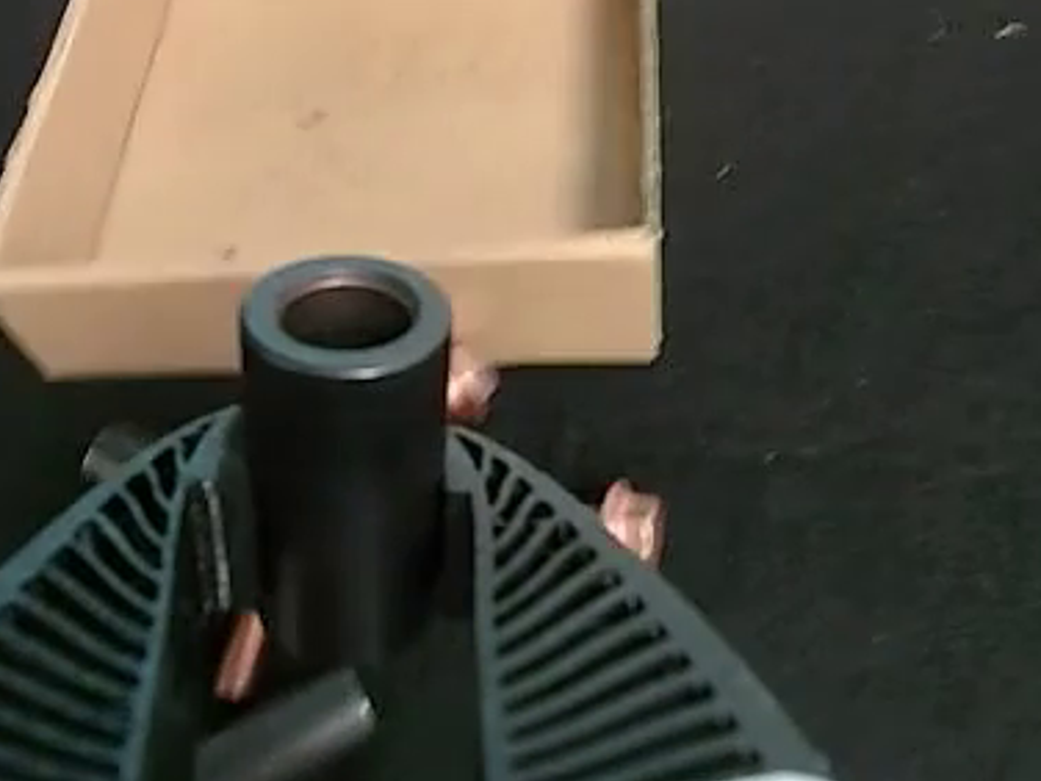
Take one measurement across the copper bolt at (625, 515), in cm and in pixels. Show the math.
Actual span ≈ 1.4 cm
Edge pixels: (601, 502), (662, 535)
Apparent span = √((662 − 601)² + (535 − 502)²) = 69 px
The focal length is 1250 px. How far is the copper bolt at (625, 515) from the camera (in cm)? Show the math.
Depth = focal length × actual span ÷ apparent span = 1250 × 1.4 ÷ 69 = 25.4 cm
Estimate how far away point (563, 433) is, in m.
0.290
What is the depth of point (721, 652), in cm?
9.5
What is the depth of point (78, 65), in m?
0.348
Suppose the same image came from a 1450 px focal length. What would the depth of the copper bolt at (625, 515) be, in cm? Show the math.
Depth = focal length × actual span ÷ apparent span = 1450 × 1.4 ÷ 69 = 29.4 cm
